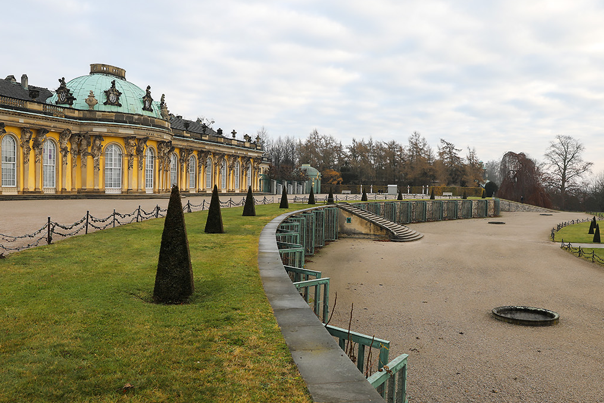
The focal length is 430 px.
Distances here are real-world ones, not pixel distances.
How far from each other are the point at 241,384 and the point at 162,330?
2.58 m

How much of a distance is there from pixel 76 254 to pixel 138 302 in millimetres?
5868

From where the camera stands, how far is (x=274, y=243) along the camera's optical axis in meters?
17.0

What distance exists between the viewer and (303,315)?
827 cm

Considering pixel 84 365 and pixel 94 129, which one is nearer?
pixel 84 365

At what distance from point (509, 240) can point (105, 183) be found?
42.4 metres

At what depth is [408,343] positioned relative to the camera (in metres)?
13.6

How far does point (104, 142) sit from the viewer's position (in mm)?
47467

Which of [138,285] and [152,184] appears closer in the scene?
[138,285]

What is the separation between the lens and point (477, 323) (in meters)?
15.8

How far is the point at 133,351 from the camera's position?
6.41 m

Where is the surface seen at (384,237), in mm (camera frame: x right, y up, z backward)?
(7854, -3490, -40541)

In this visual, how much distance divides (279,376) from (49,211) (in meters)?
28.1

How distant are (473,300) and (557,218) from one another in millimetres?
63734

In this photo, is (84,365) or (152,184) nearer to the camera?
(84,365)

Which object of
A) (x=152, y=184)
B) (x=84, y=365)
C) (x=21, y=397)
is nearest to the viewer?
(x=21, y=397)

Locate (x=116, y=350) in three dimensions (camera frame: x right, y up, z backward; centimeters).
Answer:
(-276, -223, -641)

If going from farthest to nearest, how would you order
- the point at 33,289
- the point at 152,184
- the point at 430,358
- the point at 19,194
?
the point at 152,184, the point at 19,194, the point at 430,358, the point at 33,289

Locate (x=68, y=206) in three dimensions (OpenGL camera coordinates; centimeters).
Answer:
(-1815, -40, -3383)

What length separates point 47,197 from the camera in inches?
1669

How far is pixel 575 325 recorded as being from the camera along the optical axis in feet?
52.2

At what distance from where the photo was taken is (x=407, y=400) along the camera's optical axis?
993 centimetres

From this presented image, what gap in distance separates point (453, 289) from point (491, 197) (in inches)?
2406
